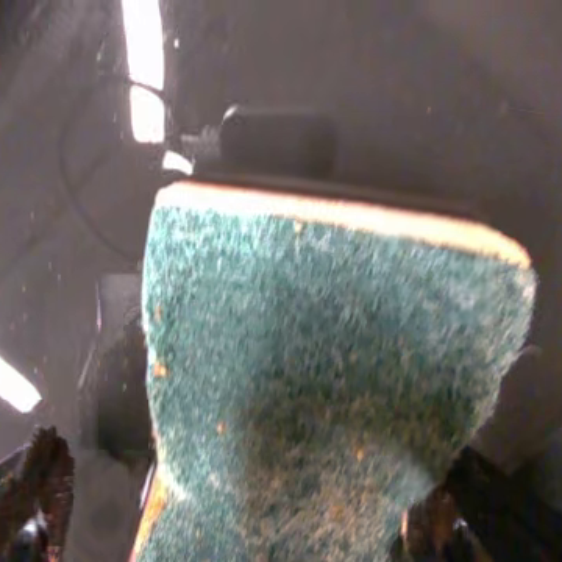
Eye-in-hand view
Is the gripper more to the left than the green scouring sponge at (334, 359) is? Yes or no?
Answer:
yes
